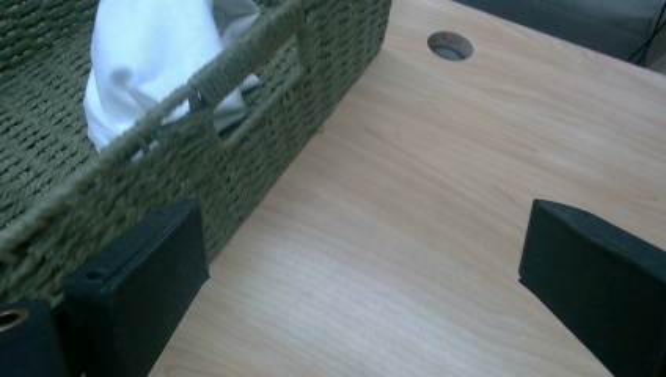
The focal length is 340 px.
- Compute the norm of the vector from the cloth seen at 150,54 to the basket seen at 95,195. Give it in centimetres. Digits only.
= 14.4
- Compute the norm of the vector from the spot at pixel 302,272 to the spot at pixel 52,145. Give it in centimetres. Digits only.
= 21.8
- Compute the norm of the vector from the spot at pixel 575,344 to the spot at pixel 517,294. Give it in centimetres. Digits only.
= 4.3
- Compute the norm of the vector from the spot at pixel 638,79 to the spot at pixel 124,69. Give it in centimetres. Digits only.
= 48.1
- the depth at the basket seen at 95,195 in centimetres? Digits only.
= 12.7
